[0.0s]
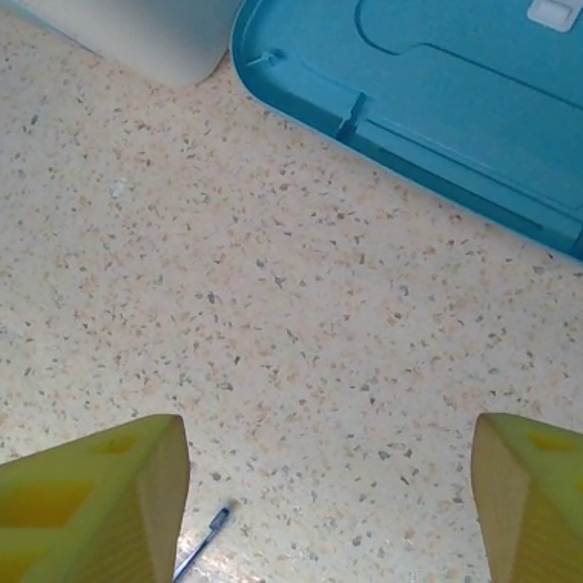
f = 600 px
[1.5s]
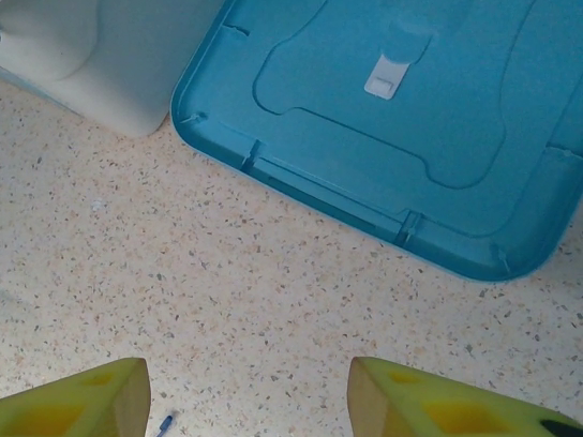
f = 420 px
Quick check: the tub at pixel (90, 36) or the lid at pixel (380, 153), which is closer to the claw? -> tub
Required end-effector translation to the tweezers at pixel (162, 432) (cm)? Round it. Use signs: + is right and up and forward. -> -5, -16, 10
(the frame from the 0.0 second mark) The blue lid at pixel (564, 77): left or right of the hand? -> right
